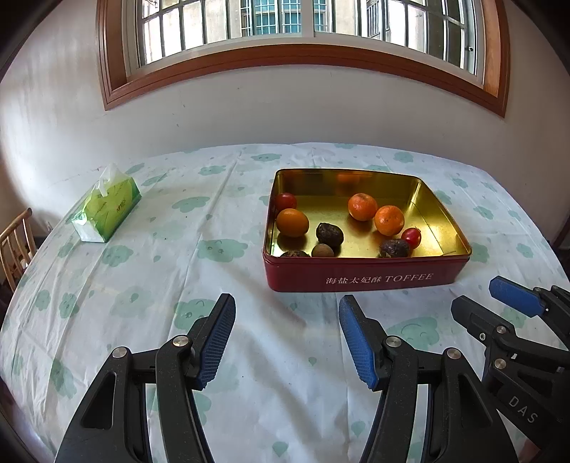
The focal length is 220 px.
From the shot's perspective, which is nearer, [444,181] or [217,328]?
[217,328]

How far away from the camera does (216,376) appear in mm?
157

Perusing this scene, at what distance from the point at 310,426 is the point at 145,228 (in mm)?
349

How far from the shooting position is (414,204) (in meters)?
0.328

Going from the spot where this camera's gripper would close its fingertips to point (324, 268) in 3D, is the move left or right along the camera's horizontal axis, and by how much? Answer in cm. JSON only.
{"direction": "right", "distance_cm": 3.4}

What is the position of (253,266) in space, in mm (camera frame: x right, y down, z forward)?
(-39, 30, 246)

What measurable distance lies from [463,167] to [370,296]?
1.943 feet

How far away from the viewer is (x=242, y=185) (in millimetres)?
379

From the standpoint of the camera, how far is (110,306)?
7.84 inches

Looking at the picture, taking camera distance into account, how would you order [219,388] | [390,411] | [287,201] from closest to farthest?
[390,411] → [219,388] → [287,201]

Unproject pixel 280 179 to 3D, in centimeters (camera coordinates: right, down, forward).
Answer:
(-1.0, -9.2, 31.9)

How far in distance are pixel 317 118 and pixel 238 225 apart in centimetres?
47.6

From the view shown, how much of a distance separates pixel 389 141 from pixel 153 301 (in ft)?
2.422

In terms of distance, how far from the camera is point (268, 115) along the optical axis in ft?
1.917

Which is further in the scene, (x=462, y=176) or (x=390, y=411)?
(x=462, y=176)

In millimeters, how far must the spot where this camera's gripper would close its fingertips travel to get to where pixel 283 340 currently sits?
76

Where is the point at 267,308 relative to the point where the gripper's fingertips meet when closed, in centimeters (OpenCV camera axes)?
(-2.0, 3.2, 7.7)

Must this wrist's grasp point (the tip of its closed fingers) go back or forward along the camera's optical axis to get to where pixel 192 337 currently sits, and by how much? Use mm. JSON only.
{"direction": "back", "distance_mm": 54}

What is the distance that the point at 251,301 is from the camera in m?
0.213

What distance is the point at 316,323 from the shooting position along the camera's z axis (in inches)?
7.66

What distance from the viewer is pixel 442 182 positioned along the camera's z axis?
15.68 inches

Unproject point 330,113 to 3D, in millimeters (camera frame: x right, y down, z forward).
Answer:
(129, -381, 568)

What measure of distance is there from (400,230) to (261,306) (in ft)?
0.654

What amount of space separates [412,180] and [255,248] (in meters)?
0.274

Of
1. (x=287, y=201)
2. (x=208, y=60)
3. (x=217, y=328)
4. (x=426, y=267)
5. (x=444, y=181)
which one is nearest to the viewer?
(x=217, y=328)

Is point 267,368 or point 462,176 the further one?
point 462,176

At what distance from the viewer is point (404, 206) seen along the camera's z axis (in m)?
0.325
